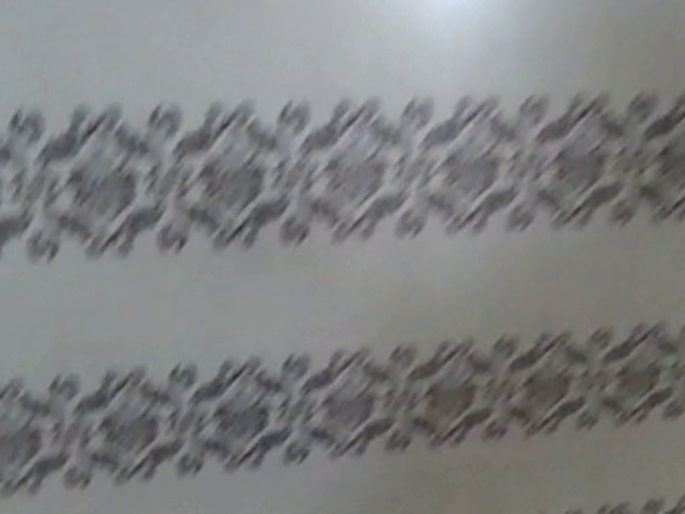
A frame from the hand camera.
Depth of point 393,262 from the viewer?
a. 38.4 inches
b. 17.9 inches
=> b
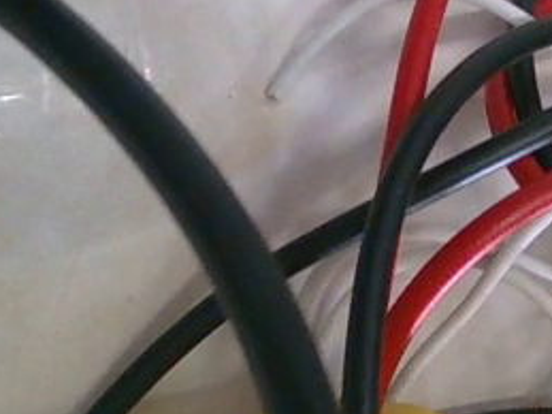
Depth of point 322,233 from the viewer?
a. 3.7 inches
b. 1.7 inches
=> a
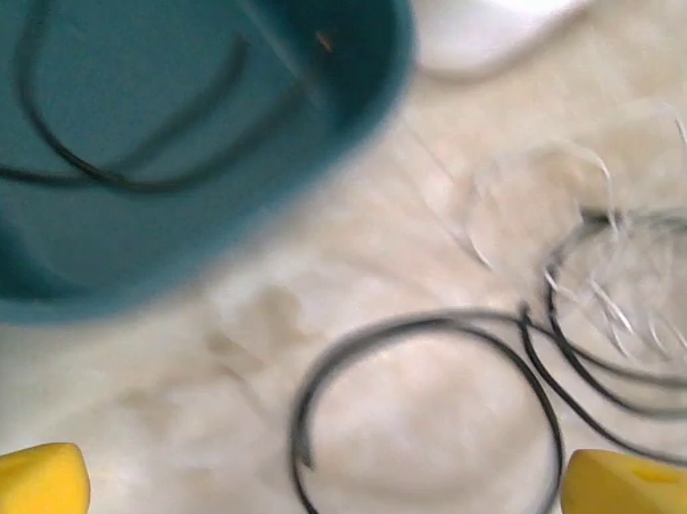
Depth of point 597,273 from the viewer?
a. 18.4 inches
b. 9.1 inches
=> b
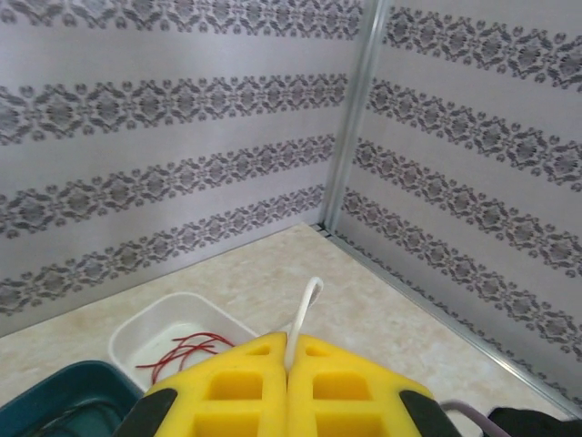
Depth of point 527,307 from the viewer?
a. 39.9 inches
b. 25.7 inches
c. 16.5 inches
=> b
